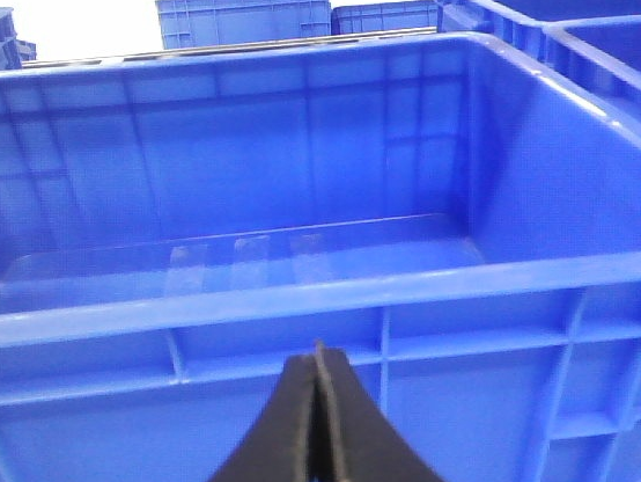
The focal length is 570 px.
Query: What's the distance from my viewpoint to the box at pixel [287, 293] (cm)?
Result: ~17.9 cm
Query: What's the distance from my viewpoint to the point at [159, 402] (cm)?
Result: ~19.5 cm
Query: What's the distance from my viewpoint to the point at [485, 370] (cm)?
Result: ~20.6 cm
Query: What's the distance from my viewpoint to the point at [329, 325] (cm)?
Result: ~18.4 cm
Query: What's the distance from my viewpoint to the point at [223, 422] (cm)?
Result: ~20.3 cm
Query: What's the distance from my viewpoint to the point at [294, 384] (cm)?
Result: ~9.7 cm
